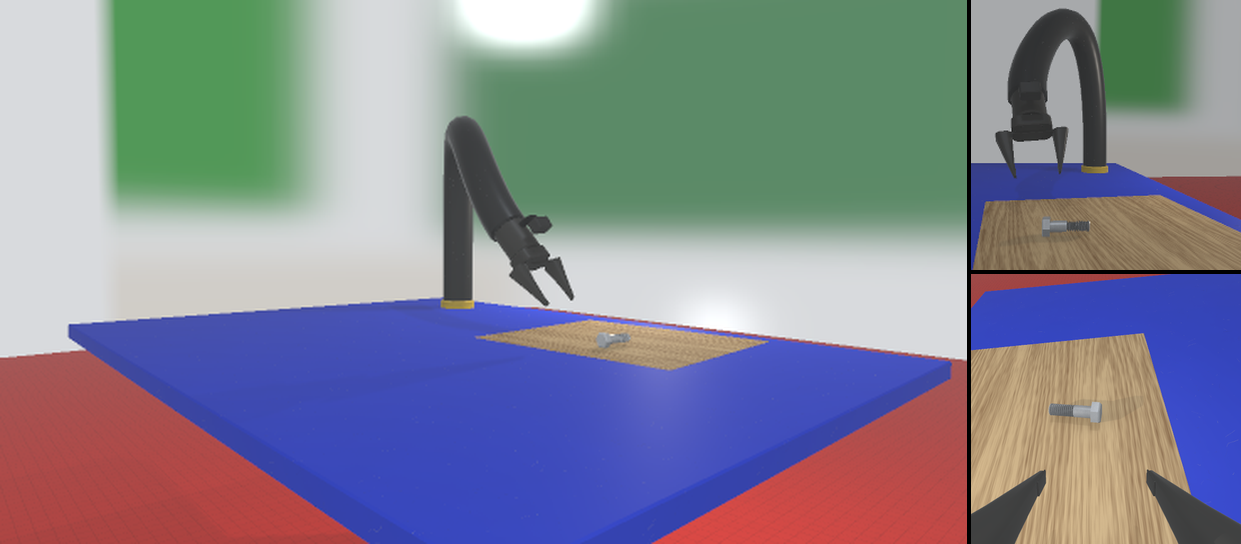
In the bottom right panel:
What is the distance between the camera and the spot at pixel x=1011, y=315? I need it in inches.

Approximately 15.9 in.

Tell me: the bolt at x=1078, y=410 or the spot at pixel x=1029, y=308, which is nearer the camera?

The bolt at x=1078, y=410.

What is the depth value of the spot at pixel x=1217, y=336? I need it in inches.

Approximately 12.5 in.

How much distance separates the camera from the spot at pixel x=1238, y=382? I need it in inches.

Approximately 10.1 in.

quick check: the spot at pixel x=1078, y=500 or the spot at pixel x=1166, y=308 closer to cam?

The spot at pixel x=1078, y=500.

